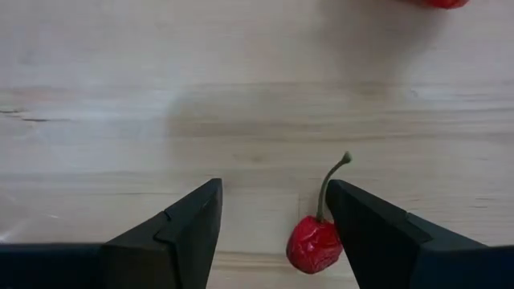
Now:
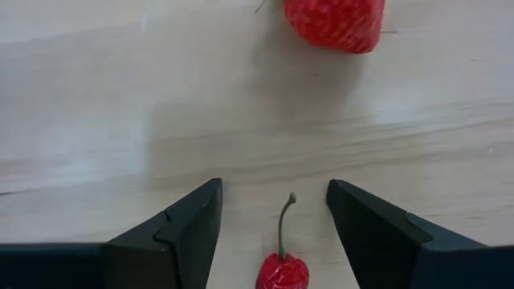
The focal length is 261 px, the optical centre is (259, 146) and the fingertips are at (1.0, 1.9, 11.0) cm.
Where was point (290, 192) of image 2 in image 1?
[345, 151]
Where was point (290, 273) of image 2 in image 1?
[327, 236]
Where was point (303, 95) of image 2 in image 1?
[369, 51]
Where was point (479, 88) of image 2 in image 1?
out of view
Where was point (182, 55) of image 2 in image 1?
out of view
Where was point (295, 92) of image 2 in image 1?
[362, 46]
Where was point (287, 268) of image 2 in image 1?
[324, 231]
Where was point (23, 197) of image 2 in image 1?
[59, 127]
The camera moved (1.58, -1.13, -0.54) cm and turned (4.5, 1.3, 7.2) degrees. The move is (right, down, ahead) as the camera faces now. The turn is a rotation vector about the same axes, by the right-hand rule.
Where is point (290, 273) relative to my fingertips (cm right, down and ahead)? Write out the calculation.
In image 1: (327, 236)
Lens distortion: small
Without the rotation = (327, 236) rotated by (-4.5, -1.3, -7.2) degrees = (335, 250)
Disparity in x = 335 - 290 = 45 px
Pixels from centre = 335 - 259 = 76 px
Depth = (focal length × move right - pixels from centre × move ahead) / disparity = (261 × 1.58 - 76 × (-0.54)) / 45 = (412.38 - (-41.04)) / 45 = 453.42 / 45 = 10.1 cm
Right of the camera = (x - centre x) × depth / focal length = (290 - 259) × 10.1 / 261 = 1.2 cm
Down from the camera = (y - centre y) × depth / focal length = (273 - 146) × 10.1 / 261 = 4.9 cm
From the fingertips = (right, down, depth) - fingertips = (1.2, 4.9, 10.1) - (1.0, 1.9, 11.0) = (0.2, 3.0, -0.9) cm
Between the fingers? no
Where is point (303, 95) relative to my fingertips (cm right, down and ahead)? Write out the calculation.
In image 1: (369, 51)
Lens distortion: small
Without the rotation = (369, 51) rotated by (-4.5, -1.3, -7.2) degrees = (348, 62)
Disparity in x = 348 - 303 = 45 px
Pixels from centre = 348 - 259 = 89 px
Depth = (focal length × move right - pixels from centre × move ahead) / disparity = (261 × 1.58 - 89 × (-0.54)) / 45 = (412.38 - (-48.06)) / 45 = 460.44 / 45 = 10.2 cm
Right of the camera = (x - centre x) × depth / focal length = (303 - 259) × 10.2 / 261 = 1.7 cm
Down from the camera = (y - centre y) × depth / focal length = (95 - 146) × 10.2 / 261 = -2.0 cm
From the fingertips = (right, down, depth) - fingertips = (1.7, -2.0, 10.2) - (1.0, 1.9, 11.0) = (0.7, -3.9, -0.8) cm
Between the fingers? no
